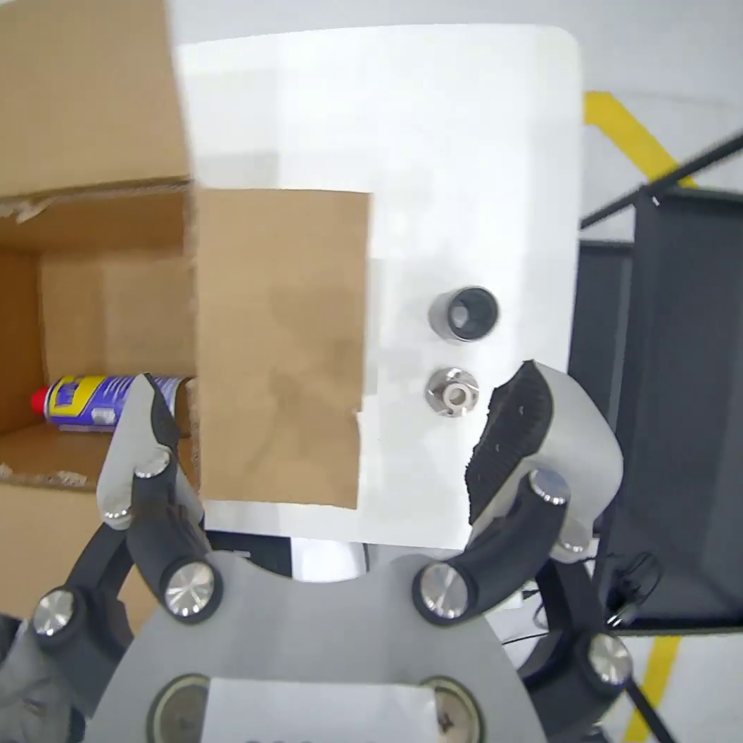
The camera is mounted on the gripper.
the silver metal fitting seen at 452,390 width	59 millimeters
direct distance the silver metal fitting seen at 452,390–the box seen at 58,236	448 millimeters
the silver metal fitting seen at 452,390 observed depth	371 millimeters
